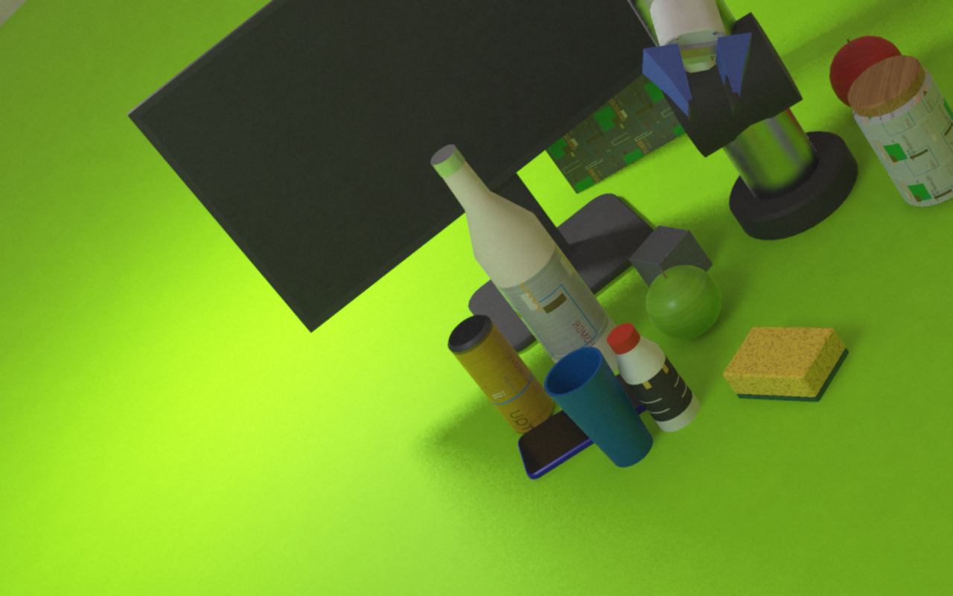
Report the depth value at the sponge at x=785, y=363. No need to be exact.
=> 1.9 m.
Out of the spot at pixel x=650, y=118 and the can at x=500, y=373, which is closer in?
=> The can at x=500, y=373.
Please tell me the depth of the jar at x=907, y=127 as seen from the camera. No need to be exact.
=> 1.9 m.
